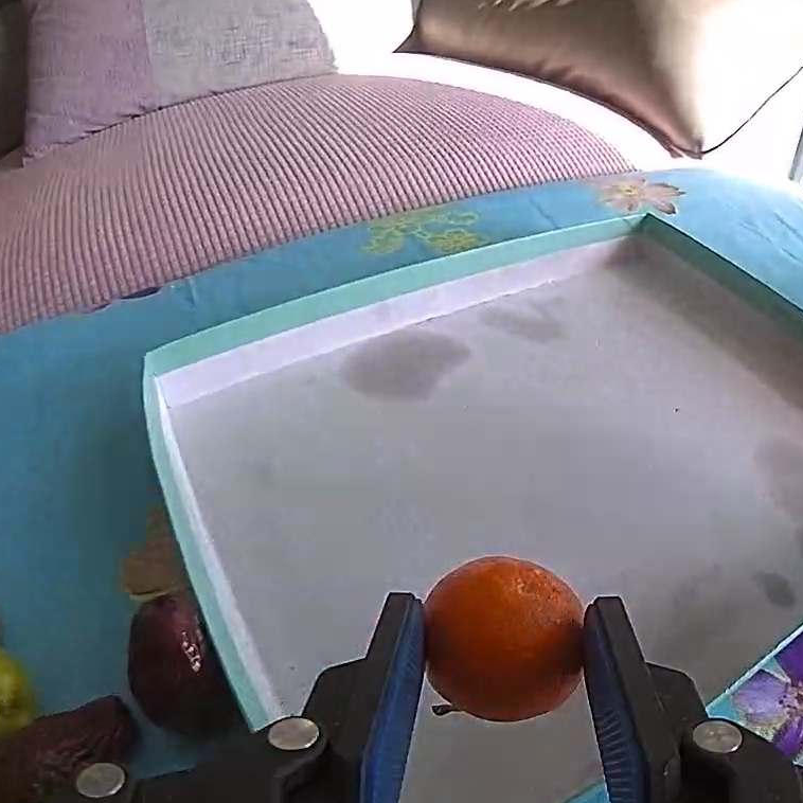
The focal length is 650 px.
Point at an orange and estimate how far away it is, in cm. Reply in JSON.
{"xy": [505, 653], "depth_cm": 11.2}
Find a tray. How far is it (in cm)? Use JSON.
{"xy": [600, 404], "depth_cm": 28.4}
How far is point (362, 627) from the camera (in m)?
0.201
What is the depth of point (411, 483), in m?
0.246
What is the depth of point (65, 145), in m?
0.539
